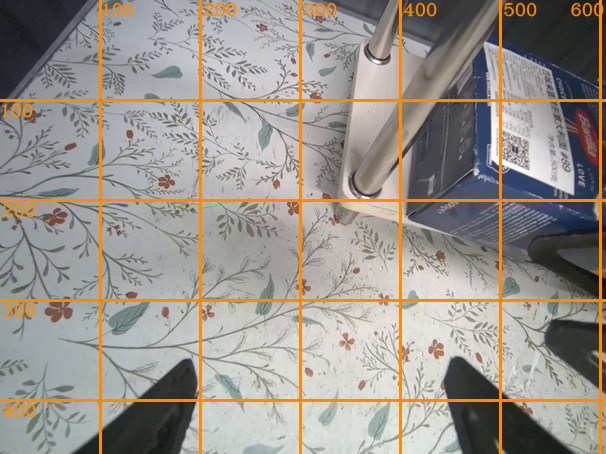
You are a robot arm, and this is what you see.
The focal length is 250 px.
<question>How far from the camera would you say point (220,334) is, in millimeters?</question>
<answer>226</answer>
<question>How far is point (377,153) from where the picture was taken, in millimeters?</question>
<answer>175</answer>
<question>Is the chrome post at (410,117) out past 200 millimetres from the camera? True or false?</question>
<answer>False</answer>
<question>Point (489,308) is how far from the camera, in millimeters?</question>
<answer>268</answer>
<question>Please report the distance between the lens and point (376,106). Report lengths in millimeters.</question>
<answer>253</answer>
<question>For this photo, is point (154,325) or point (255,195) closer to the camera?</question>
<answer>point (154,325)</answer>
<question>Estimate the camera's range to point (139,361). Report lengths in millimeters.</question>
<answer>212</answer>
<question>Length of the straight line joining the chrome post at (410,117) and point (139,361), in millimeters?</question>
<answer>256</answer>
